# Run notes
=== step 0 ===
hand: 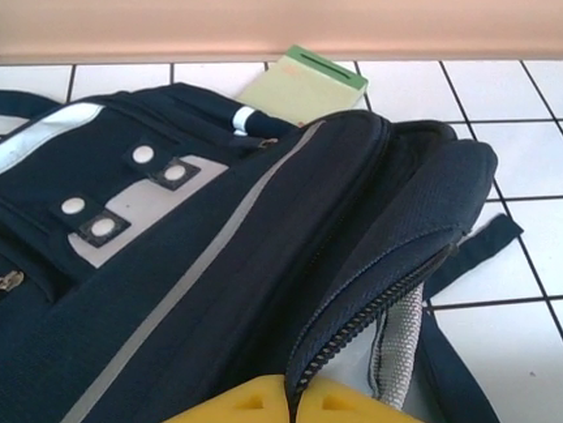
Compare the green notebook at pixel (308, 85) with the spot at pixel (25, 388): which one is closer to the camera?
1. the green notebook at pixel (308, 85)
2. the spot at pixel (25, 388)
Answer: 2
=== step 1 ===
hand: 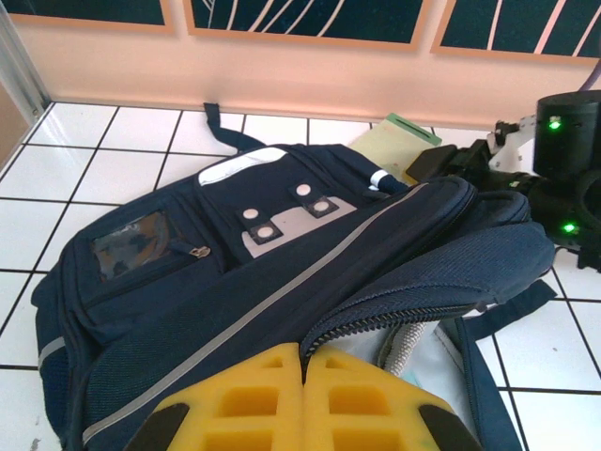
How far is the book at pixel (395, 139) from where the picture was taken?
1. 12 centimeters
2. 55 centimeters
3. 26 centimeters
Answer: 2
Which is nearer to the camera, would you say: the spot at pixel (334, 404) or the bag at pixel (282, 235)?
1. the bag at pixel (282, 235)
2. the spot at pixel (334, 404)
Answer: 2
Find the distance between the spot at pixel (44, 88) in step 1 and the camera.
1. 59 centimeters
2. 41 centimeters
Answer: 1
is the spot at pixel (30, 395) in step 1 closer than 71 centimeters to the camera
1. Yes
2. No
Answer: 1
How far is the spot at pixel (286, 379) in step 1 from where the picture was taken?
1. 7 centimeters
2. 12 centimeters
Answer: 1
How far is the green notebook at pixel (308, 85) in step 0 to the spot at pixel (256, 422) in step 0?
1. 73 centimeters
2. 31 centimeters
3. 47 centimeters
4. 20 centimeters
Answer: 3
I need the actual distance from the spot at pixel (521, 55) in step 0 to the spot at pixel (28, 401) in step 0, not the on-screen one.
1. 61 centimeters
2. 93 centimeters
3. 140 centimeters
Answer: 1
